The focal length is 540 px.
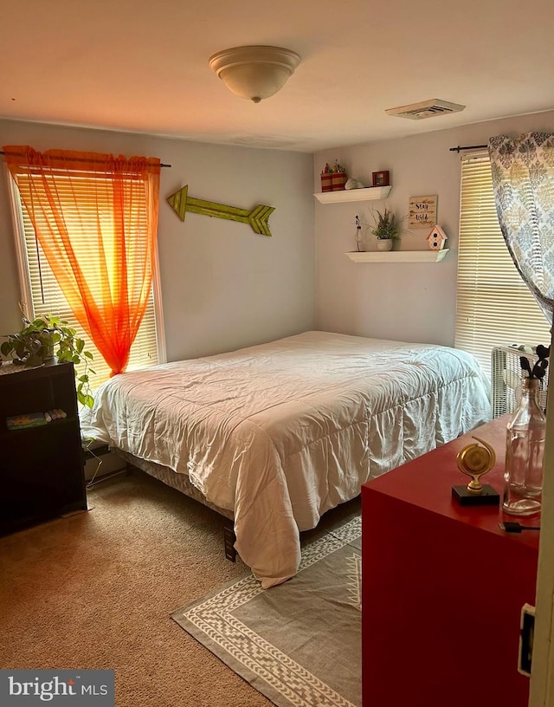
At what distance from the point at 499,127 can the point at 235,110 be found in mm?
1759

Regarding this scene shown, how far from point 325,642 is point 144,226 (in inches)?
107

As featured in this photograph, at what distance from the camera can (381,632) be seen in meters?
1.38

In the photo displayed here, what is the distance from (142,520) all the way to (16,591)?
0.77m

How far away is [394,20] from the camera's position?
177 centimetres

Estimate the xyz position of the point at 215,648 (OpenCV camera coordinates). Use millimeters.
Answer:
(-236, 1140, 2086)

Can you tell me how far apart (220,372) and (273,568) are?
4.55 ft

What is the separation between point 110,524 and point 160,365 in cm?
115

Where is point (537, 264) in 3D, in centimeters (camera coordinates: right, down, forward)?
(159, -54, 330)

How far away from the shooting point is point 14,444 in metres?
3.09

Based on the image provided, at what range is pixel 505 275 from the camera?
145 inches

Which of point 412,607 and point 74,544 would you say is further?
point 74,544

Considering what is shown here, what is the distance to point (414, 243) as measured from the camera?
412cm

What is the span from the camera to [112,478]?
3.64 meters

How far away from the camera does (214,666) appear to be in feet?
6.57

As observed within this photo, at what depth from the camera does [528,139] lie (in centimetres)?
324

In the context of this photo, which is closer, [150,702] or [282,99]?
[150,702]

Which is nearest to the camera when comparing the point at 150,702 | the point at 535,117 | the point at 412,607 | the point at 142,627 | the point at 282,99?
the point at 412,607

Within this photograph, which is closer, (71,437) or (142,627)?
(142,627)

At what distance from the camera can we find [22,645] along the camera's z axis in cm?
211

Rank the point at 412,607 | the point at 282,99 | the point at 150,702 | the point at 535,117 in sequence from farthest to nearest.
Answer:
the point at 535,117 > the point at 282,99 > the point at 150,702 > the point at 412,607

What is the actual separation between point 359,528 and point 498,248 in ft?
6.93

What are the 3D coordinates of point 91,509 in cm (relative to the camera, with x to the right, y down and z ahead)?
(-111, 94, 323)
